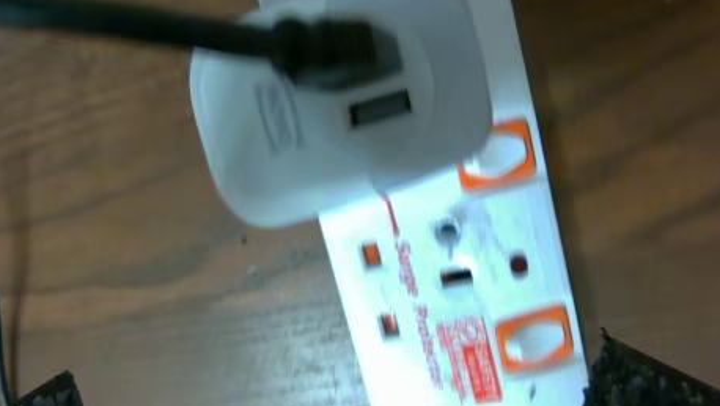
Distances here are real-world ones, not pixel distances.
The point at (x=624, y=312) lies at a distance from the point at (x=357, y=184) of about 0.11 meters.
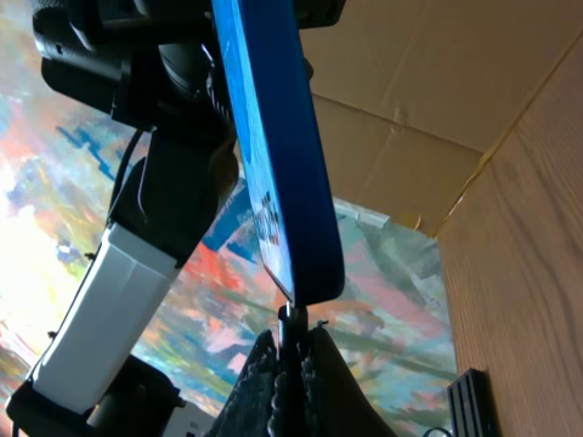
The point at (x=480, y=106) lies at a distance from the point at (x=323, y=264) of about 0.71 meters.
